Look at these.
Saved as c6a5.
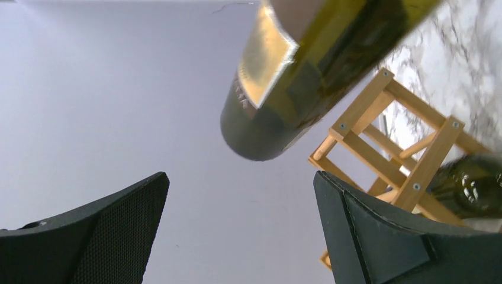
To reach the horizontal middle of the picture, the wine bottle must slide left.
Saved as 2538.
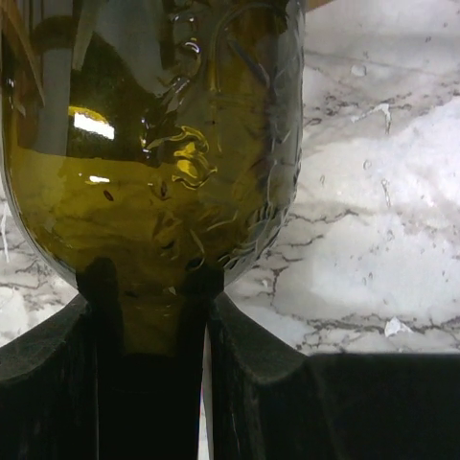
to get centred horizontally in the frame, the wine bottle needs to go right.
